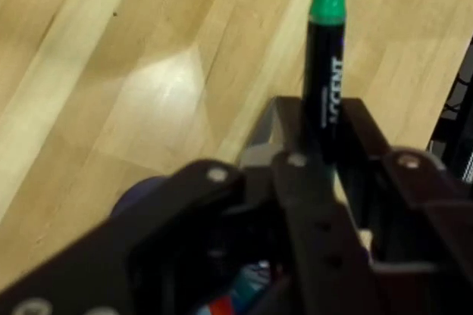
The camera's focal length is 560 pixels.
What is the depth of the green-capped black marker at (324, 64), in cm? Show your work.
Actual size ≈ 1.0 cm
Endpoints: (305, 63), (343, 65)
Apparent size = √((343 - 305)² + (65 - 63)²) = 38 px
Distance = focal length × actual size / apparent size = 560 × 1.0 / 38 = 14.7 cm
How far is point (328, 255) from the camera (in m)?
0.088
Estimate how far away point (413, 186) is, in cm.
11.7
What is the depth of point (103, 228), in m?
0.101
